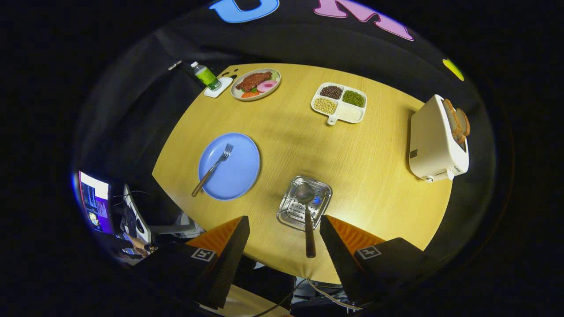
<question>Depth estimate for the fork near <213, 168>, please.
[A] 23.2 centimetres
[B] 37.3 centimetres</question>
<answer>[B] 37.3 centimetres</answer>
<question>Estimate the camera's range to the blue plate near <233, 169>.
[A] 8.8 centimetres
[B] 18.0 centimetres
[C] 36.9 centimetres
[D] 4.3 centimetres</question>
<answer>[C] 36.9 centimetres</answer>
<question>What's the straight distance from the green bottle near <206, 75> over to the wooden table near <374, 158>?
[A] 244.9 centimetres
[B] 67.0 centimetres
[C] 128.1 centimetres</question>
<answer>[B] 67.0 centimetres</answer>
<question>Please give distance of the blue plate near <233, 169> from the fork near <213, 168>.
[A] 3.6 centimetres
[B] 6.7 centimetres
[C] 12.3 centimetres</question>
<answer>[B] 6.7 centimetres</answer>
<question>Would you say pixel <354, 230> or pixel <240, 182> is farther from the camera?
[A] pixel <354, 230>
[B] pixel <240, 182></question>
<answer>[B] pixel <240, 182></answer>
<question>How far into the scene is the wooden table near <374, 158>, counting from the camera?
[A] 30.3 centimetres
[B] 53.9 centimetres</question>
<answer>[A] 30.3 centimetres</answer>
